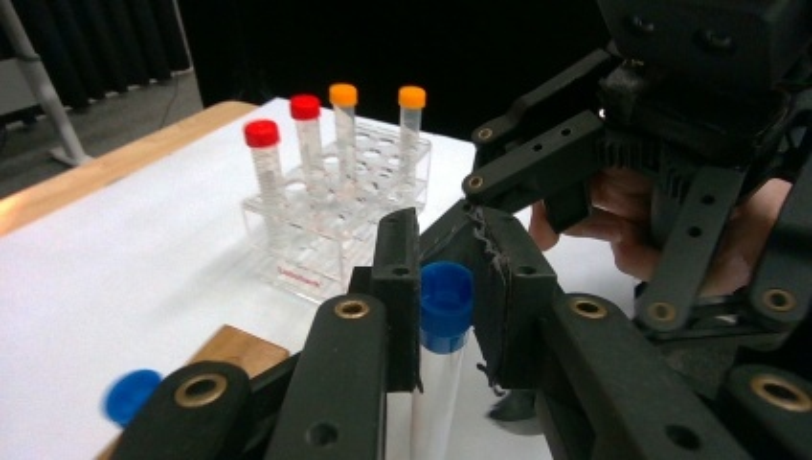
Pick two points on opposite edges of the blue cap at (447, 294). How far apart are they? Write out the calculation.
Physical size ≈ 2.0 cm
Endpoints: (447, 263), (447, 351)
Apparent size = 351 − 263 = 88 px
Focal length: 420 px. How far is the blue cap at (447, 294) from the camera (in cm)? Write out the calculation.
Distance from the camera = focal length × physical size ÷ apparent size = 420 × 2.0 ÷ 88 = 9.5 cm
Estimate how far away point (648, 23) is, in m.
0.125
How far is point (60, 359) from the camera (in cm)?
26.4
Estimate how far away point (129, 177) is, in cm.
43.2
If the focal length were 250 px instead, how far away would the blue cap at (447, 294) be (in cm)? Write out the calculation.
Distance from the camera = focal length × physical size ÷ apparent size = 250 × 2.0 ÷ 88 = 5.7 cm
